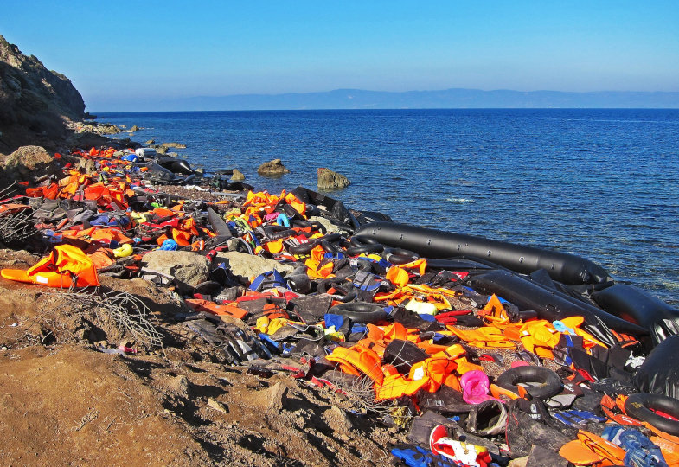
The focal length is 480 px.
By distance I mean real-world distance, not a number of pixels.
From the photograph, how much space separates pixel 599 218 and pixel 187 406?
15.6 meters

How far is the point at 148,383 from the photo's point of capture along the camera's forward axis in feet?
10.6

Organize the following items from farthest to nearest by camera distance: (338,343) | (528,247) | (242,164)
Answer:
(242,164) > (528,247) > (338,343)

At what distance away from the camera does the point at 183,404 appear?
3.12 meters

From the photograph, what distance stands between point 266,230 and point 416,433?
6.82m

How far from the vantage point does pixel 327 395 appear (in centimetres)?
417

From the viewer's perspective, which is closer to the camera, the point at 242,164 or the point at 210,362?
the point at 210,362

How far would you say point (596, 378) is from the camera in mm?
5523

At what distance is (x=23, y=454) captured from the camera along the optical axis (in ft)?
8.13

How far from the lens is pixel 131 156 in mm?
22438

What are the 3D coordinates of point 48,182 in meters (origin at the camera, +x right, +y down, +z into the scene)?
(-7.31, -1.27, 12.05)

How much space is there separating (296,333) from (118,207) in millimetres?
7045

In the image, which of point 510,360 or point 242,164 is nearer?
point 510,360

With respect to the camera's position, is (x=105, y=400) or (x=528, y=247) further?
(x=528, y=247)

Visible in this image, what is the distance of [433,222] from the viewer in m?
15.4

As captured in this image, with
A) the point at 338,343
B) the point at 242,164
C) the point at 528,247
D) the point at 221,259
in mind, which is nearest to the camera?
the point at 338,343

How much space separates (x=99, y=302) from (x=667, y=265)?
12.0m

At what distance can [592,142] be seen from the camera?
4462 cm

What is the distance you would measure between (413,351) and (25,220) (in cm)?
504

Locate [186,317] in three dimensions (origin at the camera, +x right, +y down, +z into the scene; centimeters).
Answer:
(-165, 91, 516)

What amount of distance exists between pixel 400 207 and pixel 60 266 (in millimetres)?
13913

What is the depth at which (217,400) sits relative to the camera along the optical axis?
333 centimetres

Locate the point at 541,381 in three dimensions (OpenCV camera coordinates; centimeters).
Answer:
(212, 156, 506)
